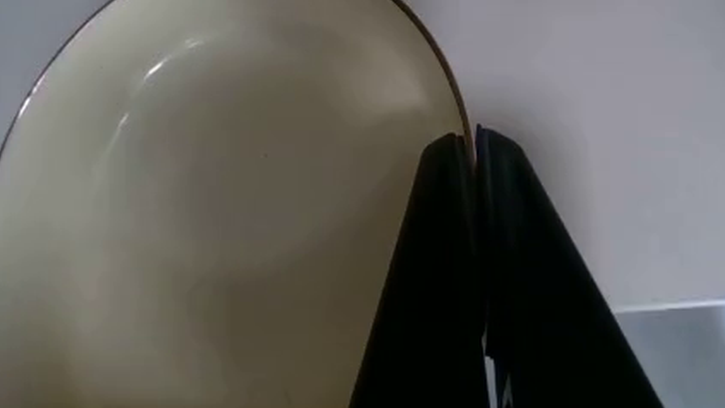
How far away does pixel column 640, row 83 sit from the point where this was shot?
~15.9 cm

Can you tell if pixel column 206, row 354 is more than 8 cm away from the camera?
Yes

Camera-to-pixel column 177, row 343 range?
~17.1 cm

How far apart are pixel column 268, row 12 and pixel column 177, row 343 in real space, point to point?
~9.8 cm

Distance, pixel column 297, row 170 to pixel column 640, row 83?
~10.6 cm

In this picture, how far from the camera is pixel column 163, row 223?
~17.7 cm

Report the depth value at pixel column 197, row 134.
~17.3 cm

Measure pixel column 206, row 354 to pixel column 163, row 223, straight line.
~4.1 cm

